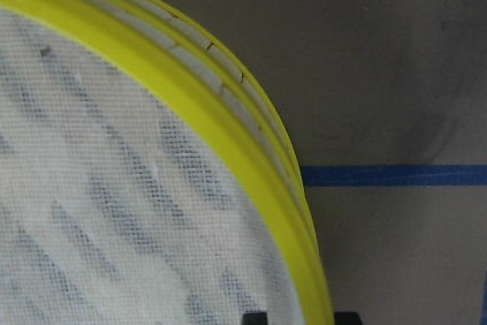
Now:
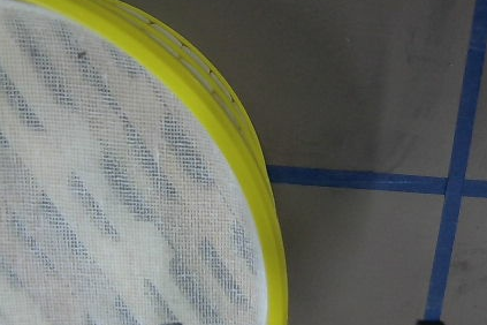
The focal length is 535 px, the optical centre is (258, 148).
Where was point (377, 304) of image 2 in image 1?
[422, 316]
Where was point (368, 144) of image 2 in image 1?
[400, 132]
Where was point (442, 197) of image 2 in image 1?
out of view
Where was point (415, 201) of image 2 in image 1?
[460, 194]
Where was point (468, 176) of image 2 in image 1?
out of view
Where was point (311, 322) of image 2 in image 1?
out of view
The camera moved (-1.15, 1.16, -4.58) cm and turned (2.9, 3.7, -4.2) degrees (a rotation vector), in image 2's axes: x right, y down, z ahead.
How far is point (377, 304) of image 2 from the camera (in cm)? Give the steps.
Same point in image 1: (422, 316)
Lens distortion: small
Without the rotation = (422, 316) rotated by (-2.9, -3.7, 4.2) degrees = (374, 354)
Disparity in y = 354 - 304 = 50 px
Pixels from centre = 354 - 148 = 206 px
Depth = (focal length × move down - pixels from centre × move ahead) / disparity = (535 × 1.16 - 206 × (-4.58)) / 50 = (620.6 - (-943.48)) / 50 = 1564.08 / 50 = 31.3 cm
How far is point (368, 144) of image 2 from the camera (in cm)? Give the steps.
Same point in image 1: (400, 132)
Lens distortion: small
Without the rotation = (400, 132) rotated by (-2.9, -3.7, 4.2) degrees = (363, 168)
Disparity in y = 168 - 144 = 24 px
Pixels from centre = 168 - 148 = 20 px
Depth = (focal length × move down - pixels from centre × move ahead) / disparity = (535 × 1.16 - 20 × (-4.58)) / 24 = (620.6 - (-91.6)) / 24 = 712.2 / 24 = 29.7 cm
